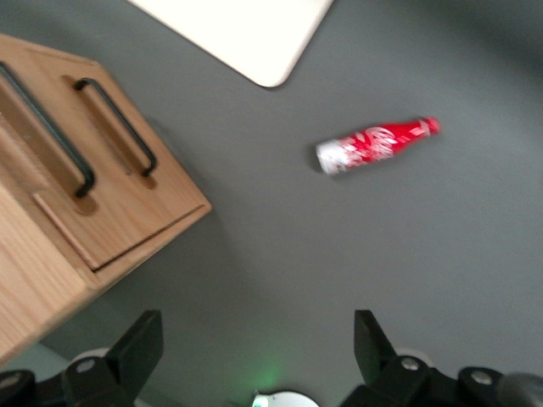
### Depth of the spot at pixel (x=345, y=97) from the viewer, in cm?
54.3 centimetres

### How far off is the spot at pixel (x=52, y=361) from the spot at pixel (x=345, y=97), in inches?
35.9 inches

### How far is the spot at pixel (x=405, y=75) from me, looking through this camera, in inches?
20.5 inches

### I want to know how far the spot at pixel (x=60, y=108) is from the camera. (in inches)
16.5 inches

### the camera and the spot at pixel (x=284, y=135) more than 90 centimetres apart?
no

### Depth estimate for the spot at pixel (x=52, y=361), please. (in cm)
79.9 centimetres

